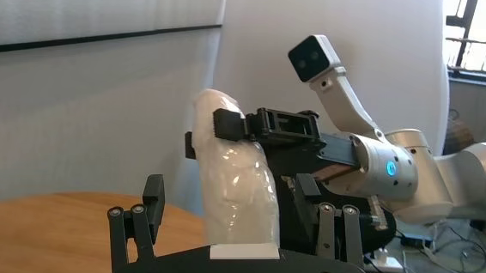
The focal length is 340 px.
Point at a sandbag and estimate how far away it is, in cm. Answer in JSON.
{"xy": [239, 197], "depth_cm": 17.7}
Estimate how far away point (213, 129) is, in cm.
20.9
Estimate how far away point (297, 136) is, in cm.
20.4
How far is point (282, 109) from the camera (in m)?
1.280
